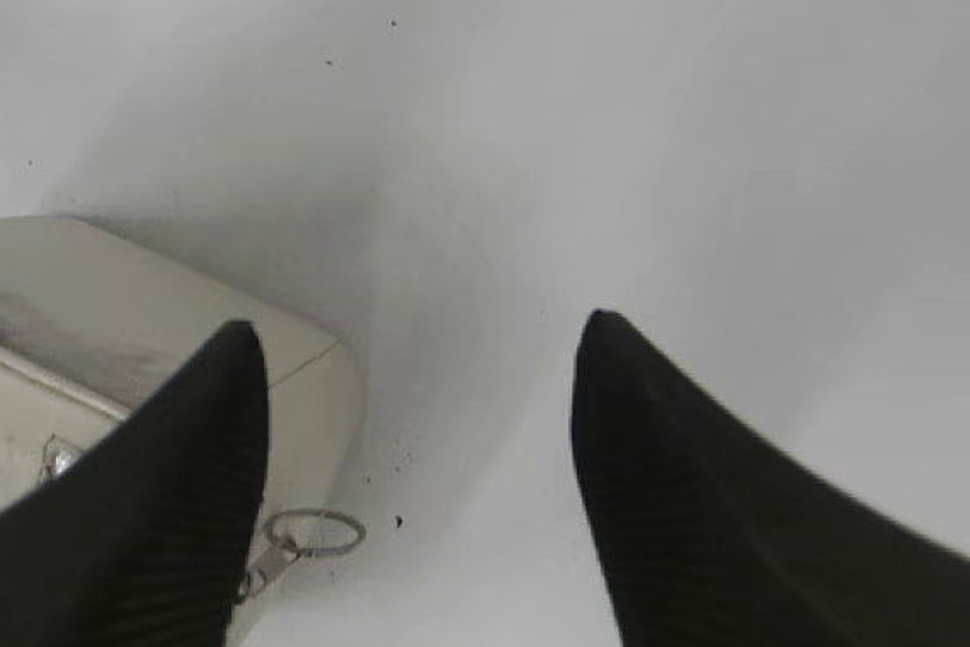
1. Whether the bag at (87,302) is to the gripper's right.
No
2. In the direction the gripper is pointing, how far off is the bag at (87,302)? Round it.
0.14 m
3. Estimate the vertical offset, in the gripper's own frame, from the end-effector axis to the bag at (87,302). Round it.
0.07 m down
